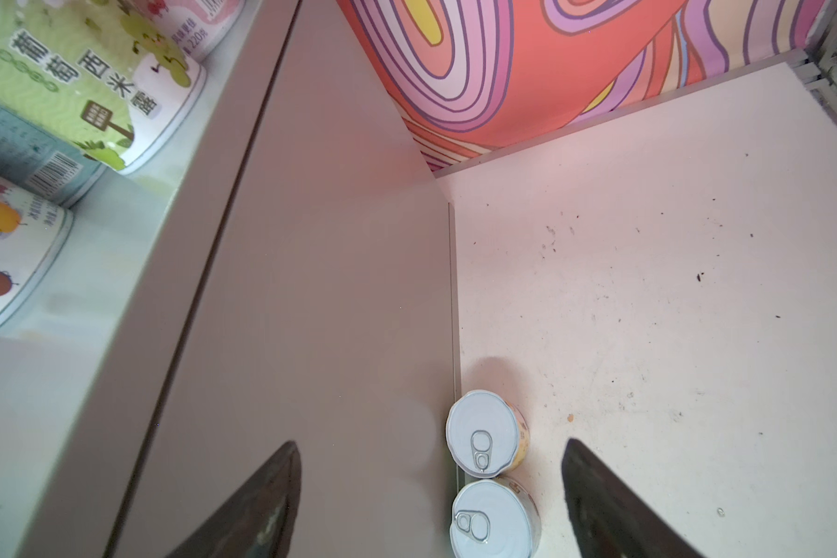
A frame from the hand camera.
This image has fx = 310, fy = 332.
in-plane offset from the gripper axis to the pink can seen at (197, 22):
left 13.1 cm / up 13.1 cm
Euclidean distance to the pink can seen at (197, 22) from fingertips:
25.0 cm
